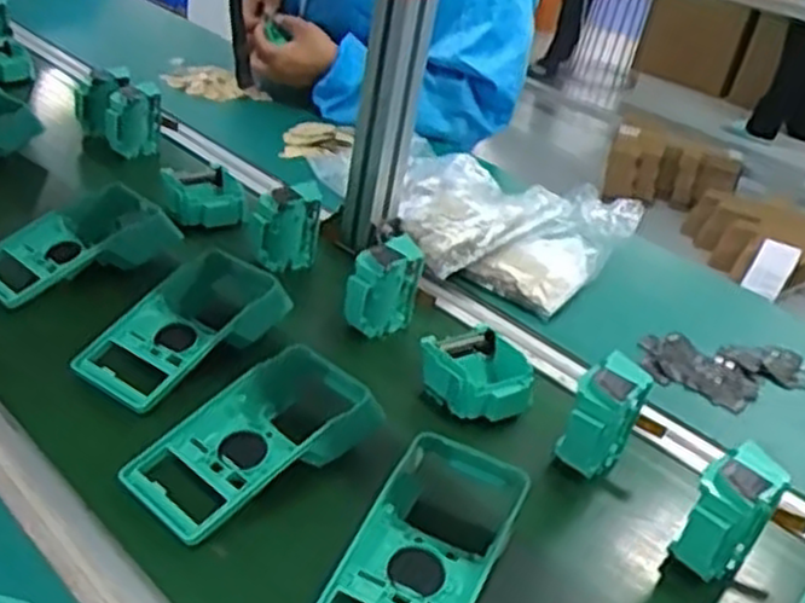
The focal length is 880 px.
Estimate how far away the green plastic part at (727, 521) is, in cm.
58.5
